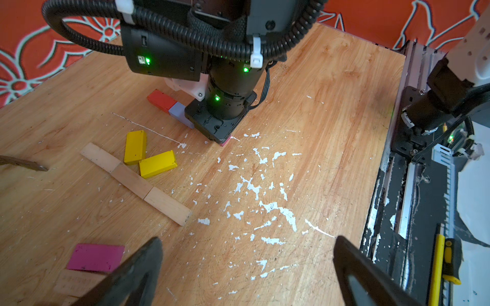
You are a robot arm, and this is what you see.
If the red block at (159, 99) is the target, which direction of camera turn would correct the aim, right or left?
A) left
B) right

A)

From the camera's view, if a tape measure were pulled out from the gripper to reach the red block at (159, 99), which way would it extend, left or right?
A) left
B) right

A)

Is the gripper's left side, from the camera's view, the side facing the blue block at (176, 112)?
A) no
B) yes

B)

